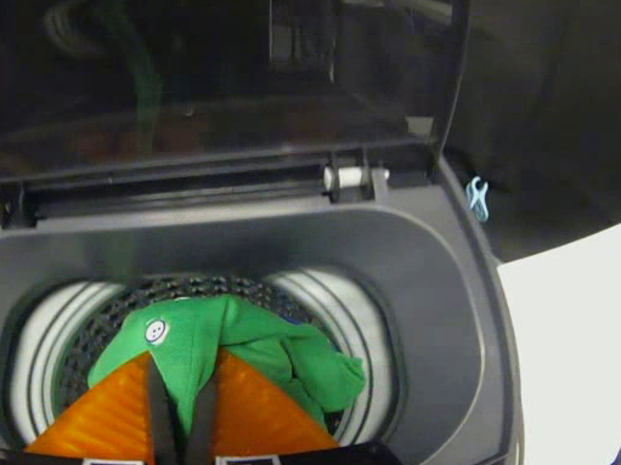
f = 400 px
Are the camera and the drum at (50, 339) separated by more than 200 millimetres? yep
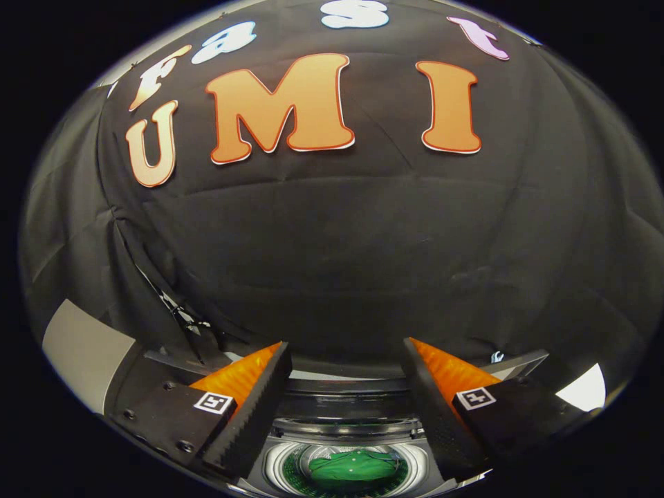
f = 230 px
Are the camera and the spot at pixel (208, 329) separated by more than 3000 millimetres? nope
